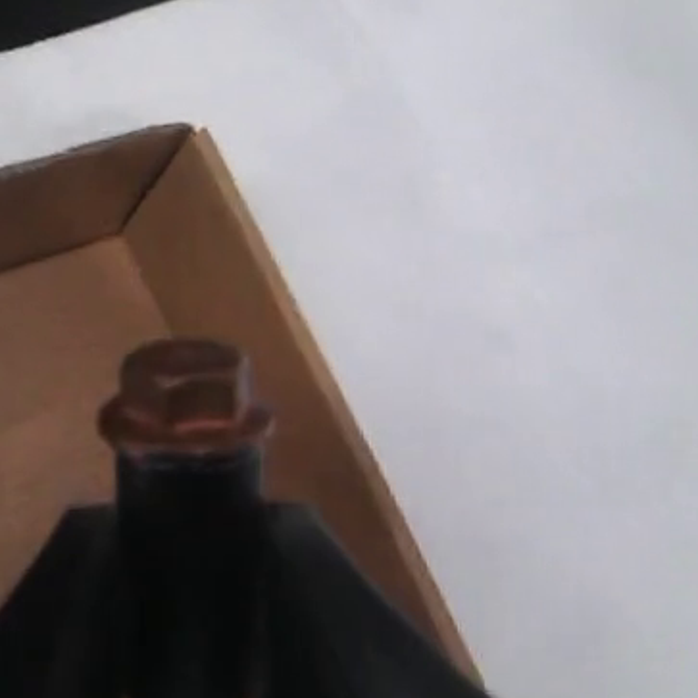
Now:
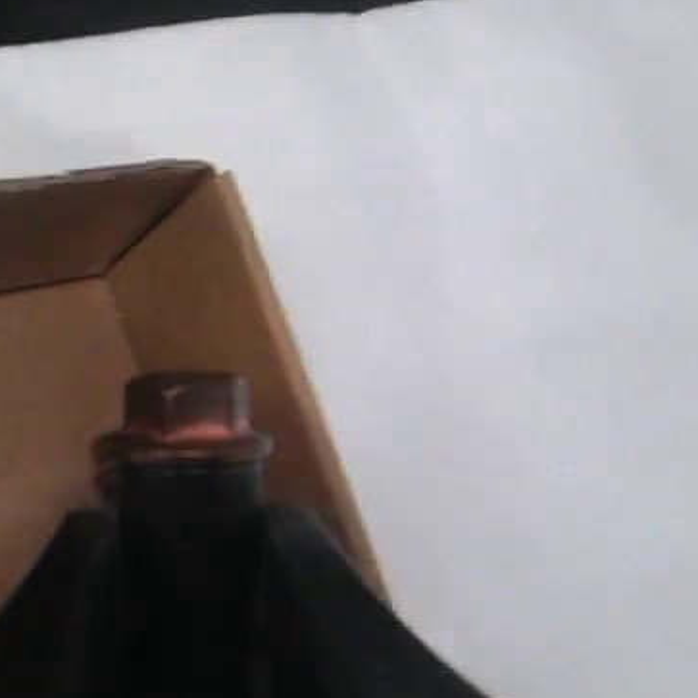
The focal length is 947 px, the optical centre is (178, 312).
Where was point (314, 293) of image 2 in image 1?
[312, 224]
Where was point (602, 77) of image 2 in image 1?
out of view
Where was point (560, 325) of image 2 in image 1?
[555, 223]
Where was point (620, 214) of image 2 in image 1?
[607, 111]
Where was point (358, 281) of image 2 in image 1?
[353, 209]
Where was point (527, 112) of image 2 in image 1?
[505, 29]
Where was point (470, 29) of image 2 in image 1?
out of view
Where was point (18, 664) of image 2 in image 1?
on the gripper
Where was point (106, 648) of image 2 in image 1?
on the gripper
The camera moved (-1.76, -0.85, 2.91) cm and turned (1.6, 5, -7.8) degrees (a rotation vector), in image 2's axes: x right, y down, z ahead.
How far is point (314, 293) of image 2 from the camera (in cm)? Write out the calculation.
Match in image 1: (312, 224)
Lens distortion: small
Corrected for the turn = (312, 224) rotated by (-1.6, -5, 7.8) degrees = (237, 264)
Shift in x = 237 - 314 = -77 px
Pixels from centre = 237 - 178 = 59 px
Depth = (focal length * move right - pixels from centre * move ahead) / shift = (947 * (-1.76) - 59 * 2.91) / (-77) = (-1666.72 - 171.69) / (-77) = -1838.41 / (-77) = 23.9 cm
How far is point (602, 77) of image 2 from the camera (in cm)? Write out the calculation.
Match in image 1: out of view, so can't triangulate
Estimated depth ≈ 31.3 cm
